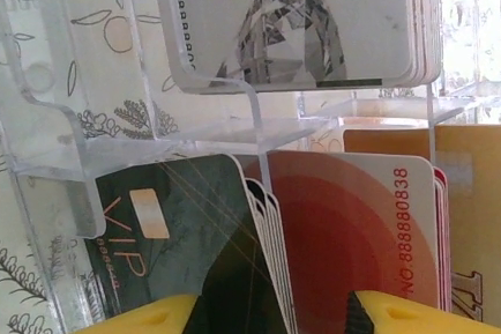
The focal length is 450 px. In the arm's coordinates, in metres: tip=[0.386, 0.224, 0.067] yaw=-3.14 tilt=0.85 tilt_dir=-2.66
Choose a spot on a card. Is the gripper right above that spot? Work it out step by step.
Card: at (180, 235)
Where the gripper would land: (278, 313)
Gap right in the image: about -0.016 m
Gap up in the image: about 0.018 m
Image right, in the arm's axes = (cos(yaw), sin(yaw)) = (cos(-3.14), sin(-3.14)) = (-1.000, -0.002)
Image up, in the arm's axes = (-sin(yaw), cos(yaw)) = (0.002, -1.000)
Move = gap right * image right + gap up * image up = -0.016 * (-1.000, -0.002) + 0.018 * (0.002, -1.000) = (0.016, -0.018) m
Goal = tip + move = (0.386, 0.224) + (0.016, -0.018) = (0.402, 0.206) m
Length of the move = sqrt(0.016^2 + (-0.018)^2) = 0.024 m
Lined up (within 0.02 m)? 0.024 >= 0.02, so no
